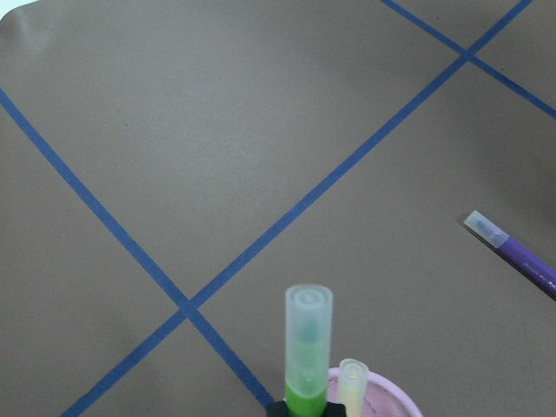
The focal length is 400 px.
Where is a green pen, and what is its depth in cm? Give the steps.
Pixel: (307, 301)
Endpoints: (286, 350), (329, 350)
Apparent size = 329 − 286 = 43 px
Actual size ≈ 1.6 cm
Depth = focal length × actual size / apparent size = 400 × 1.6 / 43 = 14.9 cm
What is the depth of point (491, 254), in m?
0.355
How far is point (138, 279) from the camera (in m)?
0.346
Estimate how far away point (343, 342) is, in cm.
32.6
